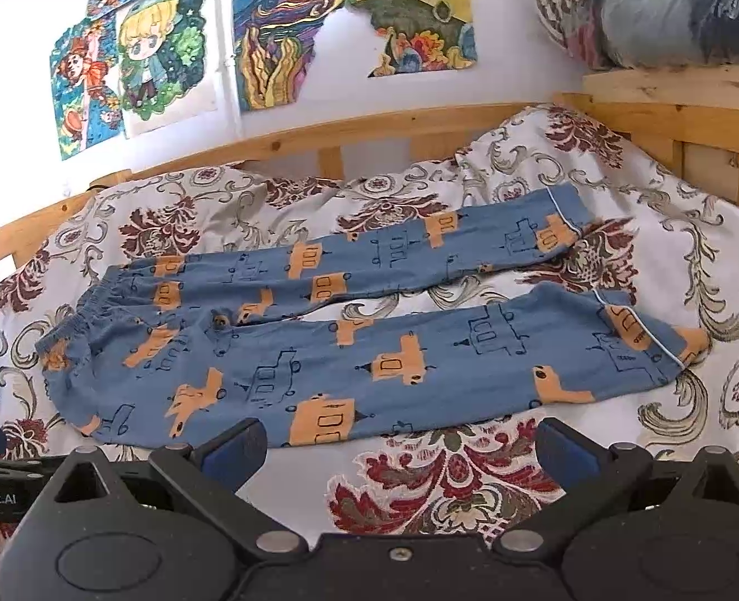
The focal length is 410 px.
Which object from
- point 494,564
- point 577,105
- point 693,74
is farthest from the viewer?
point 577,105

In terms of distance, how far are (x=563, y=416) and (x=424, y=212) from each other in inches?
15.77

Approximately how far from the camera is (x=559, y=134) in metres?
0.582

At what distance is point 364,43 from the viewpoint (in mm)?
778

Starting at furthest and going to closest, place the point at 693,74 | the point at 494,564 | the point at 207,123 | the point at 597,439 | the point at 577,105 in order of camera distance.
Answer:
the point at 207,123
the point at 577,105
the point at 693,74
the point at 597,439
the point at 494,564

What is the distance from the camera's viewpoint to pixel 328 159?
82.6cm

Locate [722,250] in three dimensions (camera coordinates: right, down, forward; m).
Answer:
(0.287, -0.046, 0.248)

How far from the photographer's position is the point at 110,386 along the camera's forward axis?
0.351 meters

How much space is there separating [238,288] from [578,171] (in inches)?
19.25

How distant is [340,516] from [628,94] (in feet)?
2.585

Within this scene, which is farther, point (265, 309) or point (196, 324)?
point (265, 309)

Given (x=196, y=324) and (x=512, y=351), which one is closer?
(x=512, y=351)

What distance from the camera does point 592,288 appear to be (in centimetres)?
36.1

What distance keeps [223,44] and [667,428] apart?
1.019 metres

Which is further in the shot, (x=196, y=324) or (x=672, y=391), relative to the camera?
(x=196, y=324)

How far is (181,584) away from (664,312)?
35.7 cm

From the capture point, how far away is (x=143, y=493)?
73 mm

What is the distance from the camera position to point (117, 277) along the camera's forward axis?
50.9cm

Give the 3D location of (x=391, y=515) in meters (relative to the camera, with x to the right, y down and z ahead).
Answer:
(0.011, 0.118, 0.207)

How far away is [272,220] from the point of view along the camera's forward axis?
67.3 cm

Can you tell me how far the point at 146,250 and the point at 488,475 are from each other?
22.99 inches

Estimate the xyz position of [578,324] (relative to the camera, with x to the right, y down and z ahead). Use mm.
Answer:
(170, 18, 309)

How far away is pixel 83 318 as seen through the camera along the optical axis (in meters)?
0.426
